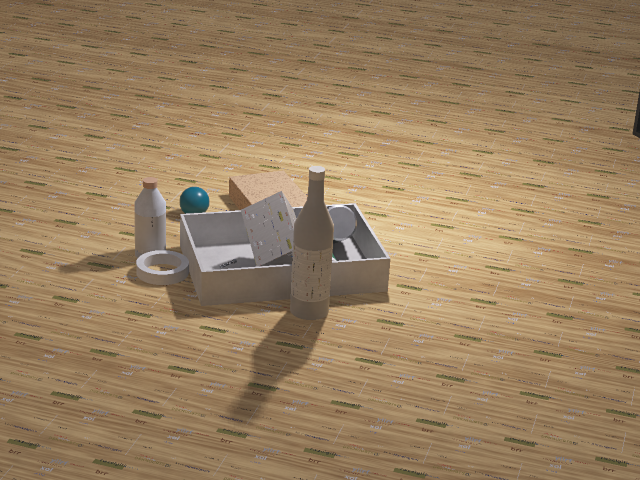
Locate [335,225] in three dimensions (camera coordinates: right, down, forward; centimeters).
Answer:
(3.2, -3.0, 283.5)

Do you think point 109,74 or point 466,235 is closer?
point 466,235

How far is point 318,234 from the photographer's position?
2.58 metres

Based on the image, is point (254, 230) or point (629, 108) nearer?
point (254, 230)

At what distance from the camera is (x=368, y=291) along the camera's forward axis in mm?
2765

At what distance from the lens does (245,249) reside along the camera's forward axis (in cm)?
290.4

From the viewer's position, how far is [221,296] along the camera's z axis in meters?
2.69

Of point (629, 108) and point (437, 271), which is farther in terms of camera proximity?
point (629, 108)

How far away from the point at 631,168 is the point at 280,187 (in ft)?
3.02

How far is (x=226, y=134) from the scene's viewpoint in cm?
347.3

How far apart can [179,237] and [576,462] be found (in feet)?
3.45

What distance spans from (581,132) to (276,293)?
124.2 cm

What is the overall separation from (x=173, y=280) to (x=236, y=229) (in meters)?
0.22

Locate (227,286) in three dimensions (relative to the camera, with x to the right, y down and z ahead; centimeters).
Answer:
(-18.0, 9.0, 267.9)

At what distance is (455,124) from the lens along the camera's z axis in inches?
142.28

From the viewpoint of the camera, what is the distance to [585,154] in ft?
11.40

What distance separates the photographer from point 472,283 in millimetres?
2826

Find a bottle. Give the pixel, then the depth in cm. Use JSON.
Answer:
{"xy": [149, 219], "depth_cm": 279.9}
